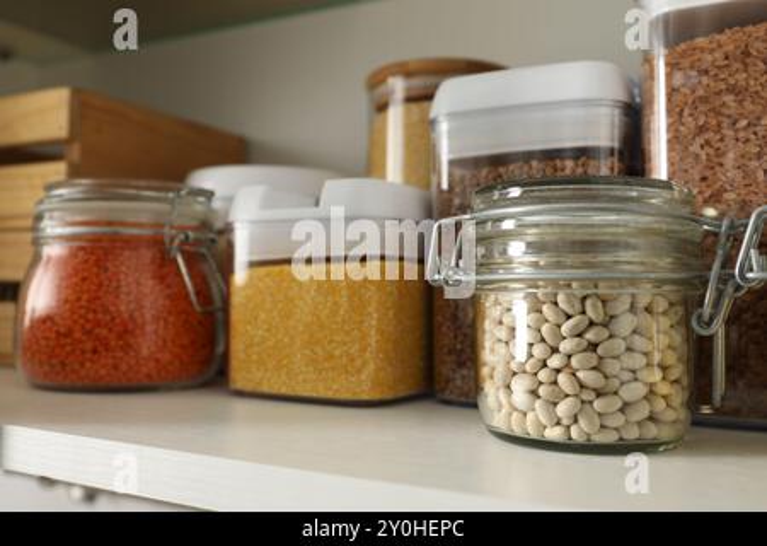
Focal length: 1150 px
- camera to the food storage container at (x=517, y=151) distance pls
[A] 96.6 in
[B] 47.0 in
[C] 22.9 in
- [C] 22.9 in
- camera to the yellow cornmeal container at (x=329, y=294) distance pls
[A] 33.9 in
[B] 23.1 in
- [B] 23.1 in
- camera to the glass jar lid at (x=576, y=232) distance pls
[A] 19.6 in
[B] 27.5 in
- [A] 19.6 in
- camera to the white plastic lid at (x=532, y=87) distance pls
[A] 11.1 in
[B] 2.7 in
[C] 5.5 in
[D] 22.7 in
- [D] 22.7 in
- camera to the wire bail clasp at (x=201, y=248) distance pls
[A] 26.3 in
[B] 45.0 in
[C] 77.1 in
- [A] 26.3 in
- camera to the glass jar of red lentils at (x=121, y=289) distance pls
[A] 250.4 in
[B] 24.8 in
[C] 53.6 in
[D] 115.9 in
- [B] 24.8 in
